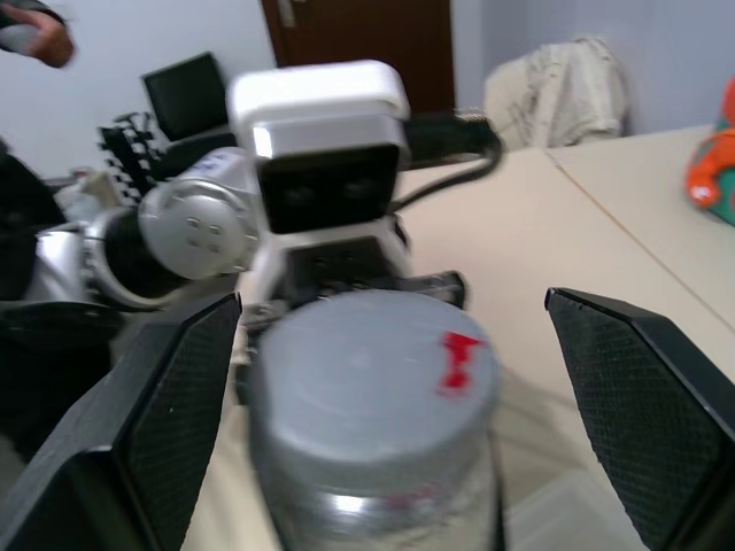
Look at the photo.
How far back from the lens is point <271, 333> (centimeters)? 9.9 centimeters
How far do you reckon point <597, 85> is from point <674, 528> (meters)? 1.199 meters
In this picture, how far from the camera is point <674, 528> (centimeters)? 6.3 centimeters
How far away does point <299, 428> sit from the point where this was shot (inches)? 3.0 inches
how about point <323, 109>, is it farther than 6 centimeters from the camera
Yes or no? yes
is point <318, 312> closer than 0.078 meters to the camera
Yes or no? no
